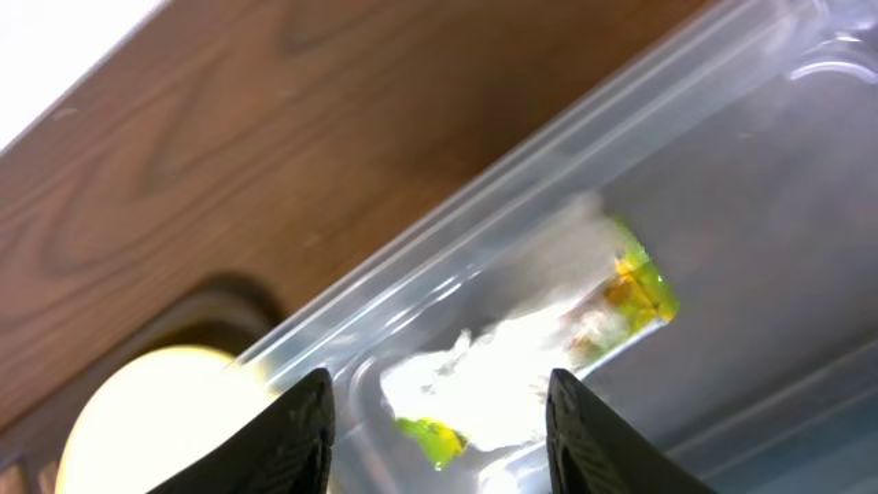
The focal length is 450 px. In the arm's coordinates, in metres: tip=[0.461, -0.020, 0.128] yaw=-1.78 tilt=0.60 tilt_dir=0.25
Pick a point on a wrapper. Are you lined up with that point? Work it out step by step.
Wrapper: pixel (528, 364)
Where the gripper would land if lowered vertically: (511, 344)
Error right in the image ≈ 0.008 m
Error up in the image ≈ -0.009 m
Image right, in the arm's axes = (cos(yaw), sin(yaw)) = (cos(-1.78), sin(-1.78)) = (-0.208, -0.978)
Image up, in the arm's axes = (-sin(yaw), cos(yaw)) = (0.978, -0.208)
Move = error right · image right + error up · image up = 0.008 · (-0.208, -0.978) + (-0.009) · (0.978, -0.208) = (-0.010, -0.006) m
Target = tip + move = (0.461, -0.020) + (-0.010, -0.006) = (0.451, -0.026) m
Distance to move = √((-0.010)² + (-0.006)²) = 0.012 m
Lined up (within 0.02 m)? 0.012 < 0.02, so yes
